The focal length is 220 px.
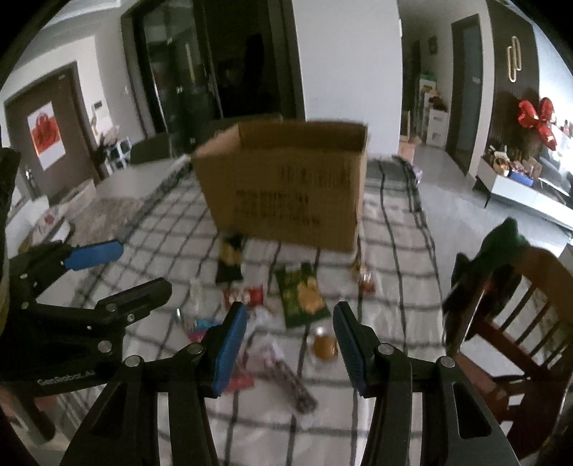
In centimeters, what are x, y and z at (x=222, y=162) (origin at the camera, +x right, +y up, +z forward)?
(-8.6, 10.8, 25.8)

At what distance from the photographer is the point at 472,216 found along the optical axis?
1412mm

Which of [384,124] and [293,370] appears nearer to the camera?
[293,370]

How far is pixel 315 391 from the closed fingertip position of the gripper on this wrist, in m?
0.121

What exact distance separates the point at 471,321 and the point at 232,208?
1.304 feet

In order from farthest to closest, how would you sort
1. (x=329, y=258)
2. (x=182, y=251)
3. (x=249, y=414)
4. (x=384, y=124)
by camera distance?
(x=384, y=124)
(x=182, y=251)
(x=329, y=258)
(x=249, y=414)

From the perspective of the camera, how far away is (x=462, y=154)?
2.026 meters

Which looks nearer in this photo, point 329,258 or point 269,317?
point 269,317

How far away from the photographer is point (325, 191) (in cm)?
24.4

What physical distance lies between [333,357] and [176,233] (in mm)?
354

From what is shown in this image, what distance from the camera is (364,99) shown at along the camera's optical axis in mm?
1027

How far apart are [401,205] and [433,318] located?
0.777 feet

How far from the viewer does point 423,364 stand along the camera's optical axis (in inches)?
2.69

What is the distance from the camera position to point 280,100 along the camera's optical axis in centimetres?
130.3

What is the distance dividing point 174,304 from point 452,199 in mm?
2193

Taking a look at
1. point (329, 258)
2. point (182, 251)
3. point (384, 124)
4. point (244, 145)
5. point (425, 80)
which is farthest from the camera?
point (425, 80)

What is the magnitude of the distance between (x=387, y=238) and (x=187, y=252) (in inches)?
12.86

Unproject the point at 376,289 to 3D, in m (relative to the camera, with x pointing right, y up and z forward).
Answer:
(0.108, -0.053, 0.258)

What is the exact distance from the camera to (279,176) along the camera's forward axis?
24.9 cm

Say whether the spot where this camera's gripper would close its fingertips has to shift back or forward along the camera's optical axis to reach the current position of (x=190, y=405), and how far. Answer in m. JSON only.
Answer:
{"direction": "back", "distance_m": 0.081}

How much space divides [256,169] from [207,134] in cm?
67.1

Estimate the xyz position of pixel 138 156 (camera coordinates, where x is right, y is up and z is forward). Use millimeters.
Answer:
(-782, 465, 869)

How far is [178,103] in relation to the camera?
4.676ft

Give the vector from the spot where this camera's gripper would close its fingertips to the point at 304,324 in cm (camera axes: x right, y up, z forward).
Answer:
(1.6, -5.1, 11.0)

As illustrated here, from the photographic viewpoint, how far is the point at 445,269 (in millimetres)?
1123

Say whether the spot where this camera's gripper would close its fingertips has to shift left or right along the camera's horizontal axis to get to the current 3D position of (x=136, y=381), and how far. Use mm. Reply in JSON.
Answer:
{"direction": "left", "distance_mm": 54}

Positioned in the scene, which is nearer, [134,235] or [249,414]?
[249,414]
